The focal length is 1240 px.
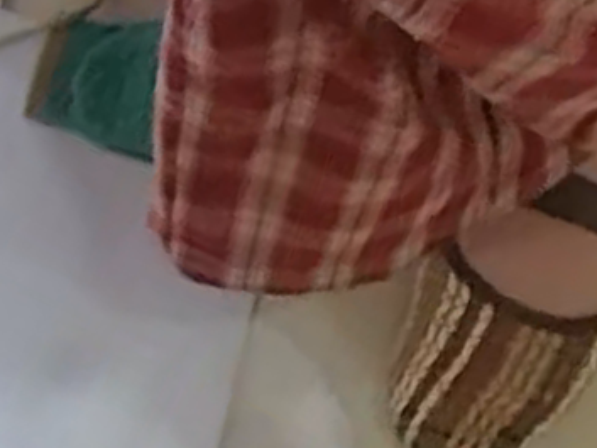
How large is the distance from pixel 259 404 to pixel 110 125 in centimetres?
16.0

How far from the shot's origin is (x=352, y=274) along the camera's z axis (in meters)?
0.463

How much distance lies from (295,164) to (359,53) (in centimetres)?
9.2

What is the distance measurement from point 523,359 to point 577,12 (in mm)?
307

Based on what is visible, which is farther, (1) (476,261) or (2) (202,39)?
(1) (476,261)

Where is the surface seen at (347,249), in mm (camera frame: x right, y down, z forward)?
(17, 9, 438)

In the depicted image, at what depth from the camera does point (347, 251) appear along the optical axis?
43.9 cm

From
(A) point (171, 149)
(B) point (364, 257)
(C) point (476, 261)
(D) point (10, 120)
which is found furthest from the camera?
(D) point (10, 120)

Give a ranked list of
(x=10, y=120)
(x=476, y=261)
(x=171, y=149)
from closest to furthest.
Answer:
(x=171, y=149) → (x=476, y=261) → (x=10, y=120)

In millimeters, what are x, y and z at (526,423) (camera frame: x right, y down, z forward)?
(94, 82, 525)

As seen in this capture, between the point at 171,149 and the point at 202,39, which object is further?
the point at 171,149

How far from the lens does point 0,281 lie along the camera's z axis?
570mm

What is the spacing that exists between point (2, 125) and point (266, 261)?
21.4cm

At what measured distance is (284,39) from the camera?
1.049 ft

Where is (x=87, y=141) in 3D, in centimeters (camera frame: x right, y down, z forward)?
(-10.3, -4.1, 60.6)

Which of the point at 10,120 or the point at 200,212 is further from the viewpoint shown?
the point at 10,120

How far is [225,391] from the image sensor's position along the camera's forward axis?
1.799 feet

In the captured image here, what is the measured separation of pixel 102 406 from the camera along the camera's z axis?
54.3cm

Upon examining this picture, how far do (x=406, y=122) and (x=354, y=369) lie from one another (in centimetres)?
22.2

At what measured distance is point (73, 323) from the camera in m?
0.564

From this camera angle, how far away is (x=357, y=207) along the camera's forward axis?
0.403 meters

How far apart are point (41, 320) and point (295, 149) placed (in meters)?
0.222

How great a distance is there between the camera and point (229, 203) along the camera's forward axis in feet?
1.368
